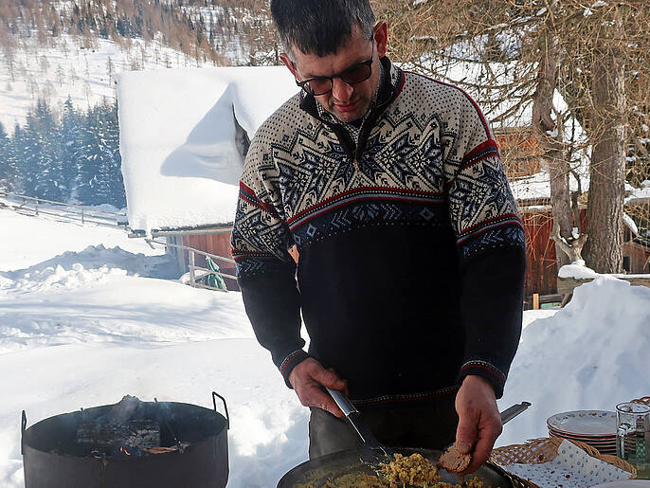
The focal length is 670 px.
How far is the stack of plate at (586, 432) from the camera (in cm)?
146.1
